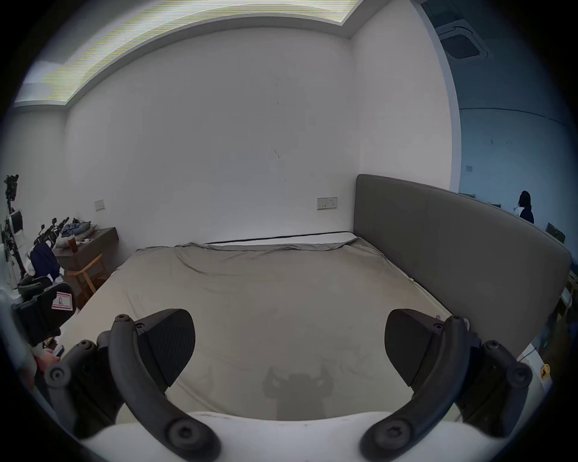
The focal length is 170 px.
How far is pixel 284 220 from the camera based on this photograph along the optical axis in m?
1.30

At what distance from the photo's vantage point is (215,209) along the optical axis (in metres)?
1.19

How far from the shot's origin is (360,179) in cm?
119.1

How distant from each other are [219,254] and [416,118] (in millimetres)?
1663

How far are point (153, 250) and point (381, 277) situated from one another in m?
1.67

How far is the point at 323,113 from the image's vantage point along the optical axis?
39.86 inches

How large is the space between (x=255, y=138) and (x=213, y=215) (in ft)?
2.08

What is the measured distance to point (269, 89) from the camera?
0.91 metres

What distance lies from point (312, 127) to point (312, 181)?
396 millimetres

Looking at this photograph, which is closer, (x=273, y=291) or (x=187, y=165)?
(x=273, y=291)

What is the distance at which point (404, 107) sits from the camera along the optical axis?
779mm

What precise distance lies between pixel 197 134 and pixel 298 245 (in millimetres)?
1069

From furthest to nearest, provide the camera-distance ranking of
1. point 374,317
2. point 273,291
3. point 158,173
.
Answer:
1. point 158,173
2. point 273,291
3. point 374,317

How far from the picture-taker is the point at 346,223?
54.21 inches

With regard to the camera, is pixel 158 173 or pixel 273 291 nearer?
pixel 273 291

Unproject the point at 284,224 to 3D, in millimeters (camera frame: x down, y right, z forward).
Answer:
(-56, -34, 1310)

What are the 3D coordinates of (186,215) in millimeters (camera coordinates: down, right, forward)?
(-123, -788, 1170)

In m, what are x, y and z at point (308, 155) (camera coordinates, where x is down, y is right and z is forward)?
(-0.533, 0.134, 1.131)

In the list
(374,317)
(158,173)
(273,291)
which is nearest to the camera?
(374,317)

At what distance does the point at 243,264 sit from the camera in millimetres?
1005

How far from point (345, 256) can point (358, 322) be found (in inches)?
20.25

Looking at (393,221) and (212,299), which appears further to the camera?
(393,221)

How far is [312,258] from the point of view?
1.05 metres
